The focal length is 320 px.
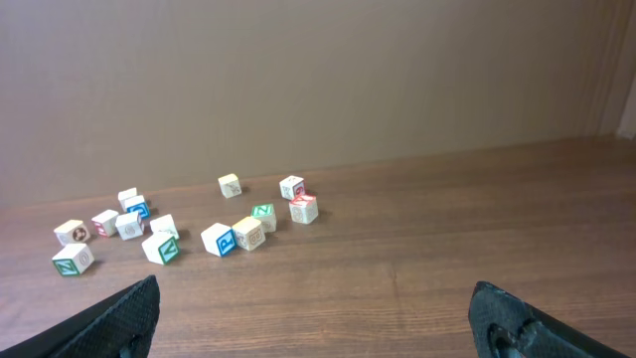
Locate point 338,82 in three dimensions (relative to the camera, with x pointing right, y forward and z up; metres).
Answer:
(0.041, 0.568, 0.169)

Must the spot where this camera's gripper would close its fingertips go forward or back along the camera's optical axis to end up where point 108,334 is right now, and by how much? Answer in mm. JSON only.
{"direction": "back", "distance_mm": 22}

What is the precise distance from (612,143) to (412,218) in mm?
423

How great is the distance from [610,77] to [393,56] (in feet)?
1.259

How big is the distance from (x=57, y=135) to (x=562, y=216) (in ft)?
2.789

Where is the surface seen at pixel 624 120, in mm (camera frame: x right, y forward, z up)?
(568, 586, 105)

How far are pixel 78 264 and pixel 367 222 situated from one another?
0.394m

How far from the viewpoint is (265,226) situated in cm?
45.7

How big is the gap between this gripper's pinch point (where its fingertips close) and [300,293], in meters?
0.268

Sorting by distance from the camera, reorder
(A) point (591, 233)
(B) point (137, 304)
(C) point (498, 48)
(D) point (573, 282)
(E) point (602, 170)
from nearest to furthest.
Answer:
(B) point (137, 304) → (D) point (573, 282) → (A) point (591, 233) → (E) point (602, 170) → (C) point (498, 48)

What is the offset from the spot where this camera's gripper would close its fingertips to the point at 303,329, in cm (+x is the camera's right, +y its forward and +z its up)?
(-1.1, 21.1, -10.9)

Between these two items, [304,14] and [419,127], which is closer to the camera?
[304,14]

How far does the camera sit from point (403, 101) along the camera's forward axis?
0.582 metres

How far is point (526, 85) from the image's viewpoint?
1.853 feet

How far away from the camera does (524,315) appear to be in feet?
0.236

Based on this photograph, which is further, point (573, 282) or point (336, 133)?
point (336, 133)

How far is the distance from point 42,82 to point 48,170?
18.4 centimetres

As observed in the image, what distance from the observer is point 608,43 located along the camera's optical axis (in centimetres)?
53.4

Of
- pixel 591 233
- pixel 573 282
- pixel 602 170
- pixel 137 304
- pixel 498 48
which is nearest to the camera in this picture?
pixel 137 304

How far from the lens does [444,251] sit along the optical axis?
37.6 cm

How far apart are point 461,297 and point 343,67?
0.405 metres

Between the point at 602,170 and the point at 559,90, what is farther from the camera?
the point at 559,90

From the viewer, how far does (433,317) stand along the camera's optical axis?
297 millimetres

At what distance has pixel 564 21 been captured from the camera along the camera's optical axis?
1.706ft

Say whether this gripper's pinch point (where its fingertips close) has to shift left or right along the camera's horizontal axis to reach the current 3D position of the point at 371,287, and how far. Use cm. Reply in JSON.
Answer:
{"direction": "right", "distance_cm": 6.0}

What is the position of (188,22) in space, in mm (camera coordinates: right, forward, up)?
(-209, 528, 257)

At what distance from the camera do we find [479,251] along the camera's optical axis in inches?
14.47
